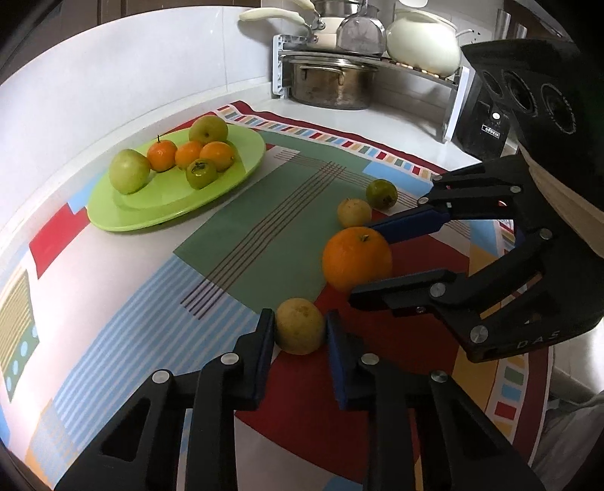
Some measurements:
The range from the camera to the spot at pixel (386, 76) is 0.45 m.
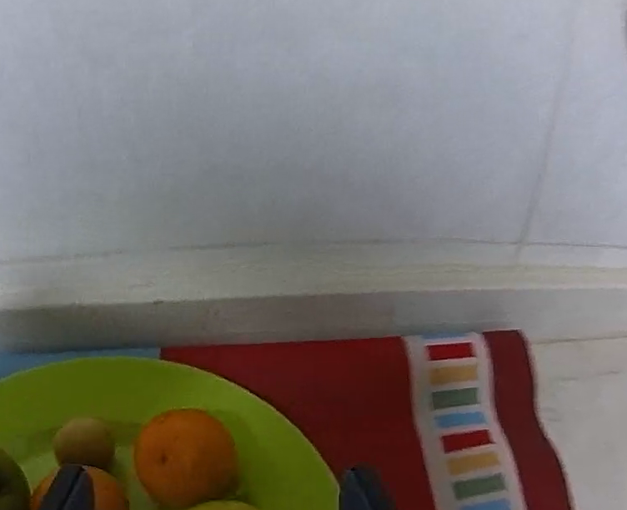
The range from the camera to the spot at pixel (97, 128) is 0.21 m.
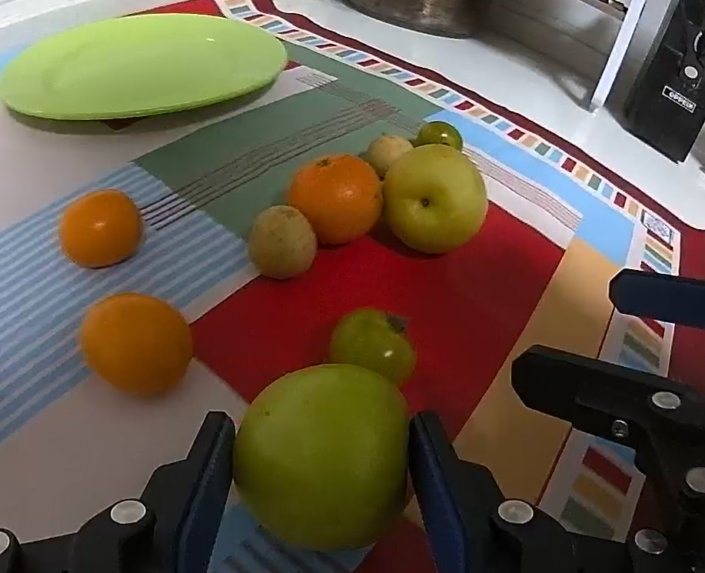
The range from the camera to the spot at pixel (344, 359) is 0.15 m.
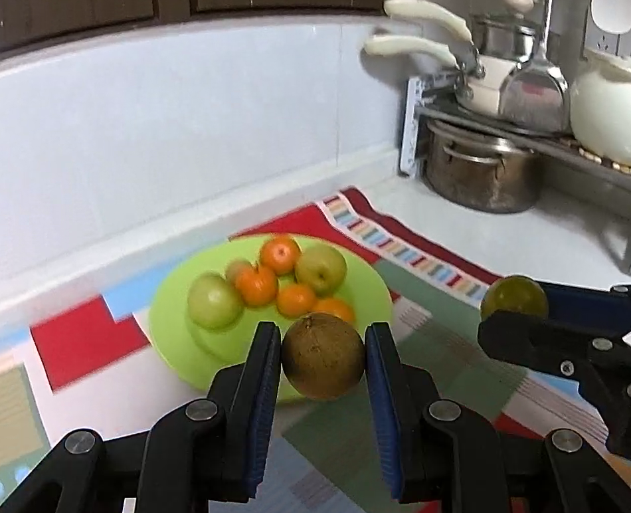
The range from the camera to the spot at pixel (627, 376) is 0.09 m.
